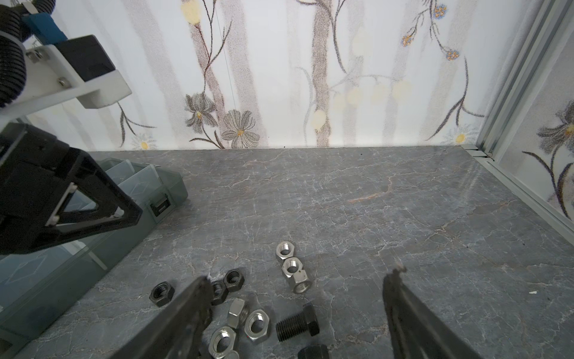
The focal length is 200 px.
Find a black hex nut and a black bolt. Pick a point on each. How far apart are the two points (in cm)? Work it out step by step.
Black hex nut: at (220, 289), depth ≈ 24.2 cm
Black bolt: at (294, 325), depth ≈ 19.6 cm
Difference across the image ≈ 8.8 cm
Depth difference = 24.2 − 19.6 = 4.6 cm
Distance = √(difference across the image² + depth difference²) = √(8.8² + 4.6²) = 9.9 cm
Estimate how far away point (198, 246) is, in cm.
30.2
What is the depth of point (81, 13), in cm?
41.1
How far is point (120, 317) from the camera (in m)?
0.231
